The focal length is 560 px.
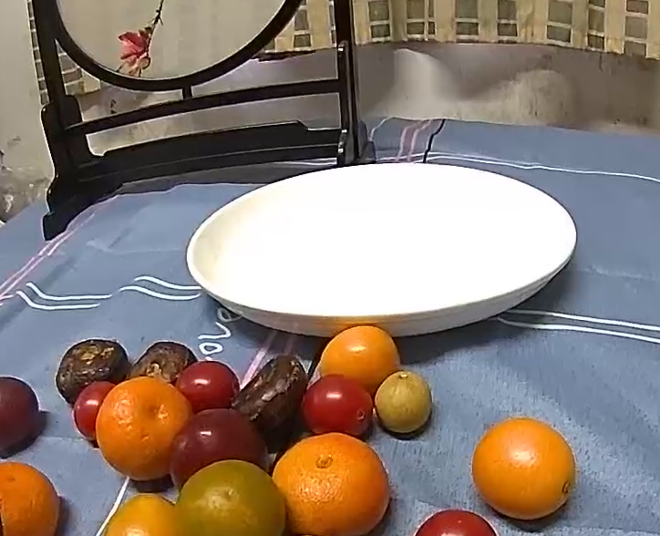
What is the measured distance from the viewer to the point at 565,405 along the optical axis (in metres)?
0.239

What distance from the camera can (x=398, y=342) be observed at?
30.0 cm

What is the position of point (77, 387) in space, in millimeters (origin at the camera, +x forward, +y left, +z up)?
(287, 143, -58)

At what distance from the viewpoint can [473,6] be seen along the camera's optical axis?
39.18 inches

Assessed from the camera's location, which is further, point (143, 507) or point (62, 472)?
point (62, 472)

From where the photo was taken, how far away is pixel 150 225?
0.535m

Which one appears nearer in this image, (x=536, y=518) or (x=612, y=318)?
(x=536, y=518)

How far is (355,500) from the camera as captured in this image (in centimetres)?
17.9

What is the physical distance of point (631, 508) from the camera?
0.180 metres

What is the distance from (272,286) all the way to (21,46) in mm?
1514

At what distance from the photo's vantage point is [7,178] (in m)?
1.569

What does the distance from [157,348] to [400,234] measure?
204 millimetres

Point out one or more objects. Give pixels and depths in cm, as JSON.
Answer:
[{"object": "separate mandarin", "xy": [20, 507], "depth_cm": 19.4}, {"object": "lone orange", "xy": [524, 468], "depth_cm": 17.6}, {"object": "white plate", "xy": [252, 280], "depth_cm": 37.9}]

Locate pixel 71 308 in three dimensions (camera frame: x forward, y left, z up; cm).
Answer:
(40.5, 20.1, -2.0)

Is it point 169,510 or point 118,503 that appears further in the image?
point 118,503

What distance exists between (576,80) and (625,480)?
42.76 inches

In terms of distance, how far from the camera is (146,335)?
349 mm

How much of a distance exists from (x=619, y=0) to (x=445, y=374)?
95.3 cm
